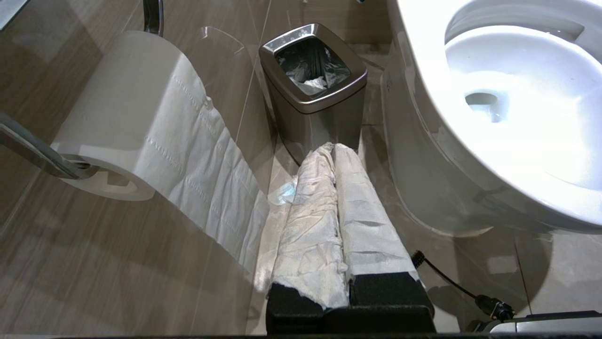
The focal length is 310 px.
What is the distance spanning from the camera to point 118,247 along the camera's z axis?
0.958 feet

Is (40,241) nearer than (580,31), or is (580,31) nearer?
(40,241)

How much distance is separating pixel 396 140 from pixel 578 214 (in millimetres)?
514

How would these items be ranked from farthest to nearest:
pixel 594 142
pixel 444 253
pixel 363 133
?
pixel 363 133, pixel 444 253, pixel 594 142

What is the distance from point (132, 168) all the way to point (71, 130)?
3.9 centimetres

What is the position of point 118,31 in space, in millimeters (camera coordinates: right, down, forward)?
(-169, -133, 281)

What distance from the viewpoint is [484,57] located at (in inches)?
23.57

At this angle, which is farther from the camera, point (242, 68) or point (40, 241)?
point (242, 68)

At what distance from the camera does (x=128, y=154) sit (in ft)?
0.575

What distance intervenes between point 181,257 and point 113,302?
0.123 m

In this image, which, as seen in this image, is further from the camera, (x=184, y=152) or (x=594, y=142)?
(x=594, y=142)

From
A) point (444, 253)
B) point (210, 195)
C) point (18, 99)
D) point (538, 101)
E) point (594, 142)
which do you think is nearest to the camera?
point (18, 99)

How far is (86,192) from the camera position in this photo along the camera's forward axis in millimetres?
254

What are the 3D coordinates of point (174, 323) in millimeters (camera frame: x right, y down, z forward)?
(-165, 196, 397)

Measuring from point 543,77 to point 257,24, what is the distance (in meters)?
0.603

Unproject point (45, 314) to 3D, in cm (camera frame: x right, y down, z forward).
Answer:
(-18.7, 10.3, 22.2)

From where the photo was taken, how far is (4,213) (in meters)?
0.192

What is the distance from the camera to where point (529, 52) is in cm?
57.2

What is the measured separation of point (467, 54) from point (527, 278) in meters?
0.519

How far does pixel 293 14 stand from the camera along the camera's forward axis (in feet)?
3.446

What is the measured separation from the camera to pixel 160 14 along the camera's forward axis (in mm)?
226

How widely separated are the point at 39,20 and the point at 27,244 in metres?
0.156

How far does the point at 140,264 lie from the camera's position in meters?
0.324
